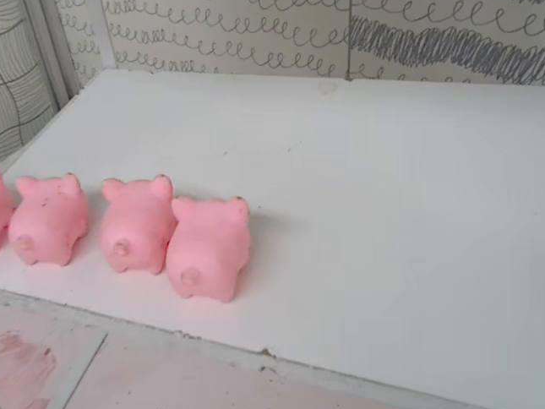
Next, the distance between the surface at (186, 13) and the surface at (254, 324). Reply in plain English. The direct distance between the surface at (186, 13) and the surface at (254, 324) works out to 16.8 inches.
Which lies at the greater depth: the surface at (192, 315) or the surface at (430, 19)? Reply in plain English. Of the surface at (192, 315) and the surface at (430, 19), the one sitting further away is the surface at (430, 19).
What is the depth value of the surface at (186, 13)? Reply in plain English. The surface at (186, 13) sits 22.5 inches from the camera.
